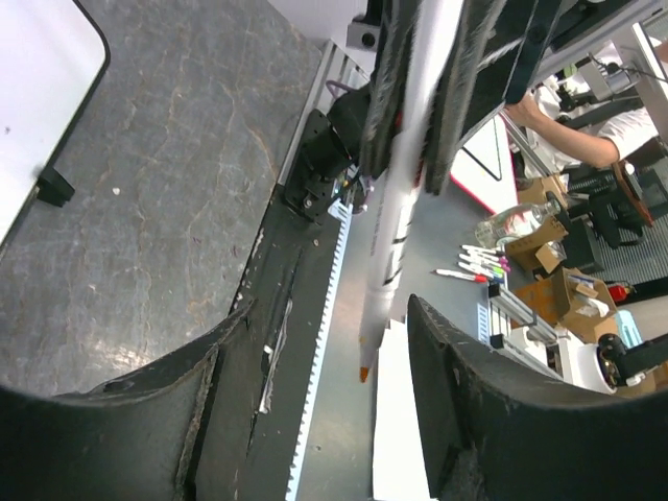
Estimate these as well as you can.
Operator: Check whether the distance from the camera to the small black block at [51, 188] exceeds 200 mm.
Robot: yep
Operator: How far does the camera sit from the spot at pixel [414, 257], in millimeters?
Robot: 695 mm
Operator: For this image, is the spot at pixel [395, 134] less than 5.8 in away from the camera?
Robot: yep
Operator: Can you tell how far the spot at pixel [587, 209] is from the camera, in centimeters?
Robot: 348 cm
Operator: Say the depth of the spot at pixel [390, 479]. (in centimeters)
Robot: 49 cm
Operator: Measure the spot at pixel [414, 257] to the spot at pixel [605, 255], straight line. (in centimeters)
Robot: 391 cm
